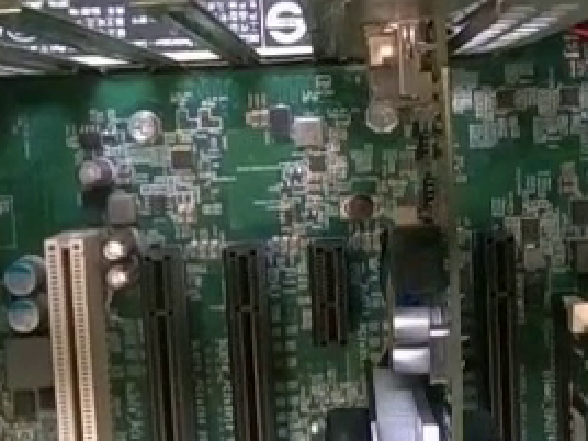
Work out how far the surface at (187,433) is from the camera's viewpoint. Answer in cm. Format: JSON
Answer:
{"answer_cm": 21.9}
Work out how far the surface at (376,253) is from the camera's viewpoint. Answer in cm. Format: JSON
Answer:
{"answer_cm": 21.5}
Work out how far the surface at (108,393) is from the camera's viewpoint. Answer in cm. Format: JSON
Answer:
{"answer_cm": 21.9}
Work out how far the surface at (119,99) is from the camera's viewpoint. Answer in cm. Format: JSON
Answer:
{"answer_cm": 21.4}
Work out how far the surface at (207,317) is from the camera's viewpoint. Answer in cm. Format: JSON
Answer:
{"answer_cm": 21.9}
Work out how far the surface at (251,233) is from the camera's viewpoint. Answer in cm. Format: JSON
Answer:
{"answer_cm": 21.6}
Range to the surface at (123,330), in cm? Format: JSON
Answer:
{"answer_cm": 21.9}
